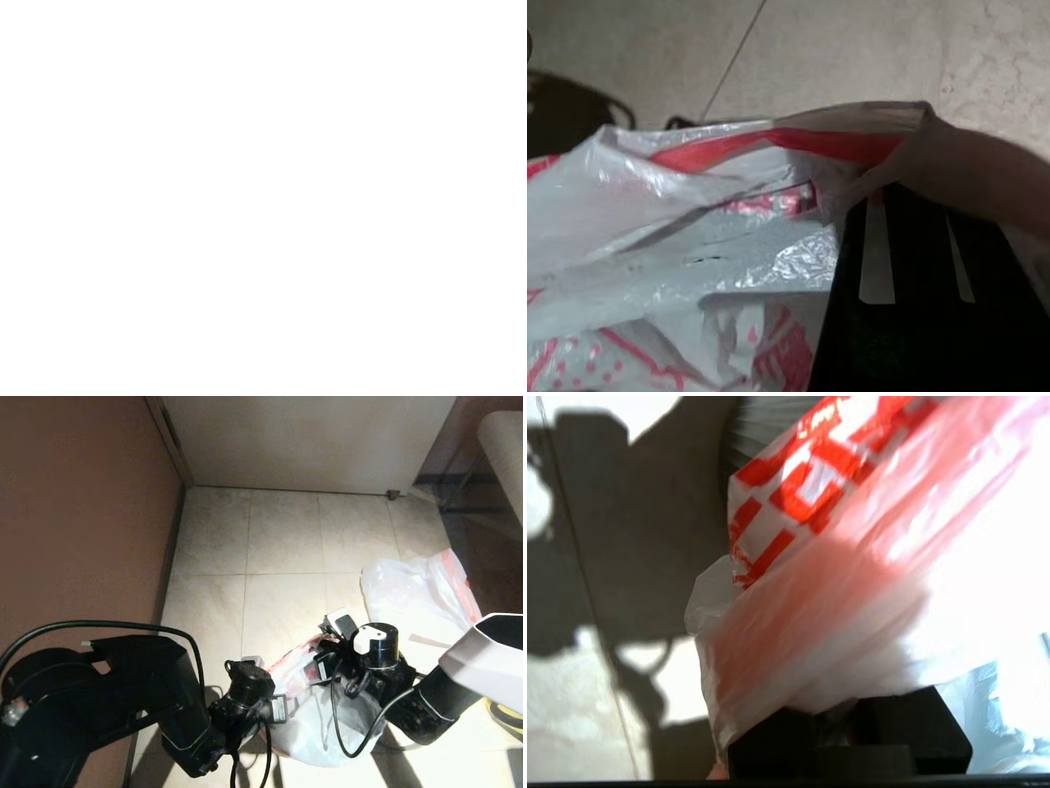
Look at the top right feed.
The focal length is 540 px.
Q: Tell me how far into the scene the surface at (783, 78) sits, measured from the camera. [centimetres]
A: 45.9 centimetres
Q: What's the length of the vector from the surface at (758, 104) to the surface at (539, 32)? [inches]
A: 9.4 inches
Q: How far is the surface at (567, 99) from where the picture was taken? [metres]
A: 0.522 metres
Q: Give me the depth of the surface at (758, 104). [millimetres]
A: 464 millimetres
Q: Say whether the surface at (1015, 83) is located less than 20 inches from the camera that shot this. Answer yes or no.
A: Yes
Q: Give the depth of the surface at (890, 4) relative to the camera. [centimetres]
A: 43.2 centimetres
